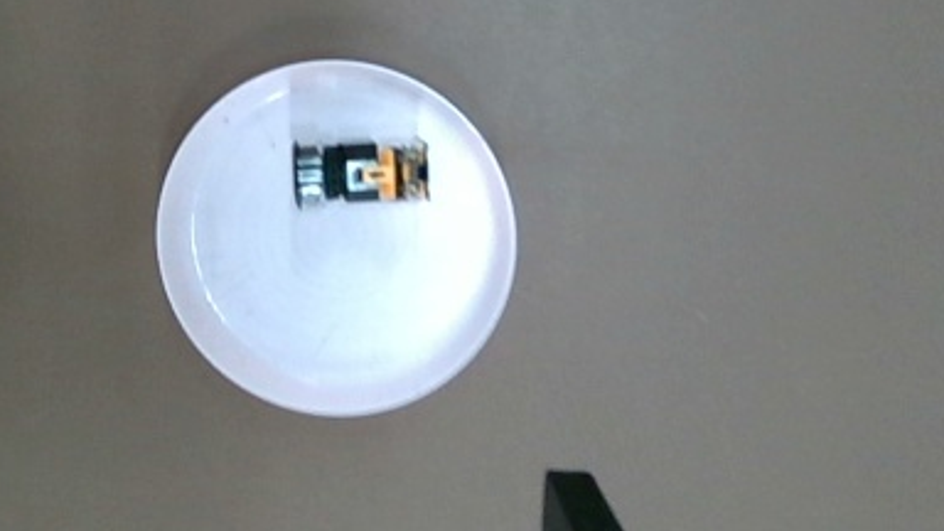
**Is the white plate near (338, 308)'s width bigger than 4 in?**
yes

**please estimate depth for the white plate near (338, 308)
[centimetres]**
50.7

